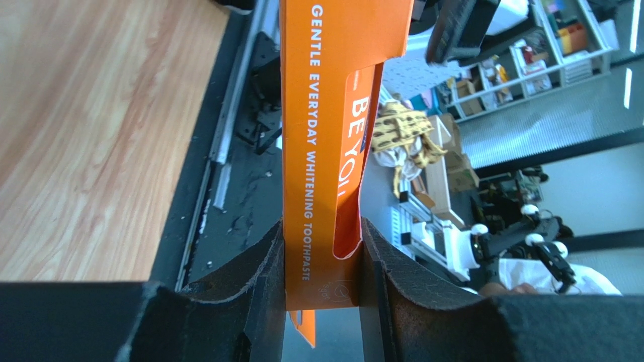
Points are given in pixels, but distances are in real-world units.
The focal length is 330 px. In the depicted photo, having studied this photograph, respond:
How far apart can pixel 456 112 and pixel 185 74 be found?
4.310 meters

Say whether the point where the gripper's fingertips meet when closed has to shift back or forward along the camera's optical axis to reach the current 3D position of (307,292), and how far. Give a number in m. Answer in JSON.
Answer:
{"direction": "back", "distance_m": 0.025}

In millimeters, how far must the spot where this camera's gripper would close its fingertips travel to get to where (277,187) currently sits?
316

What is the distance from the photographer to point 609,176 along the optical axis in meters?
3.701

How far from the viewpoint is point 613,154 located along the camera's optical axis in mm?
3702

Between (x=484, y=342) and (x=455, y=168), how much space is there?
147.98 inches

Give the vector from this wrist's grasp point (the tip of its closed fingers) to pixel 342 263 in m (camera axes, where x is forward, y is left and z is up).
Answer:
(-0.028, -0.007, -0.010)

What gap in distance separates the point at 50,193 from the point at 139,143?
0.291ft

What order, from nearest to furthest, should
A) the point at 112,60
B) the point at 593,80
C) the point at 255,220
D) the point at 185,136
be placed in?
1. the point at 112,60
2. the point at 185,136
3. the point at 255,220
4. the point at 593,80

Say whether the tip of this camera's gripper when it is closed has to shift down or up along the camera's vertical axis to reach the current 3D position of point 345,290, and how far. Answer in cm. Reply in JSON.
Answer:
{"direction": "down", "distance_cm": 2.2}

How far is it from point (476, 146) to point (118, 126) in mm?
4459

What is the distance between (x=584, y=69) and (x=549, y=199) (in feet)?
5.059

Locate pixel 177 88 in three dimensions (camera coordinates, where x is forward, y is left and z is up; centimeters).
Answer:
(37.2, 17.1, 11.0)

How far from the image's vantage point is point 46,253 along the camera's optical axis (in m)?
0.243

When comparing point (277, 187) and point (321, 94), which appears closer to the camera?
point (321, 94)

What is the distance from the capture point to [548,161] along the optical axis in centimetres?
384.6

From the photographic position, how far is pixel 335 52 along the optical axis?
0.086 m

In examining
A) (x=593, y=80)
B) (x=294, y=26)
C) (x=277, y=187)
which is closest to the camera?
(x=294, y=26)

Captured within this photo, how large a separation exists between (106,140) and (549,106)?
471.3 cm

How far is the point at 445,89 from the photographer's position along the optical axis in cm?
409.3

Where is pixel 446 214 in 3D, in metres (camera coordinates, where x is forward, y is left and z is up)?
(1.103, -0.405, -0.102)

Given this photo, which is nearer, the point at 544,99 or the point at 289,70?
the point at 289,70

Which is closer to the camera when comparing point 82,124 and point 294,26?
point 294,26

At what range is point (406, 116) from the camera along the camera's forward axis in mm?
769

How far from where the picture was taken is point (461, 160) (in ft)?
11.271

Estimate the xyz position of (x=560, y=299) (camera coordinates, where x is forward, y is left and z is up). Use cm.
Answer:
(3.3, -2.4, -1.2)

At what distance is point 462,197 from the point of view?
429.5cm
